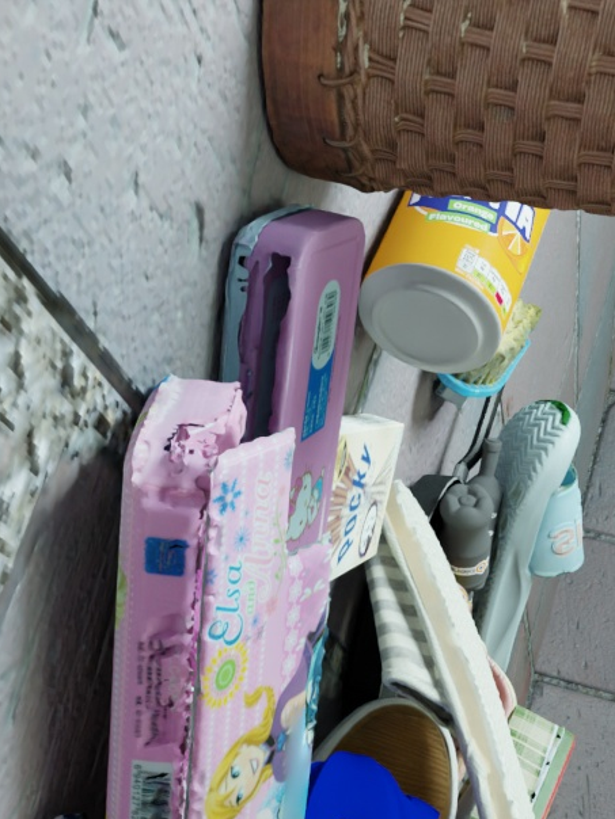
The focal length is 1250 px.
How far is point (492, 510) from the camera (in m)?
0.901
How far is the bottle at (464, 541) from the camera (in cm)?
87.8
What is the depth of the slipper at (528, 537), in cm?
96.7
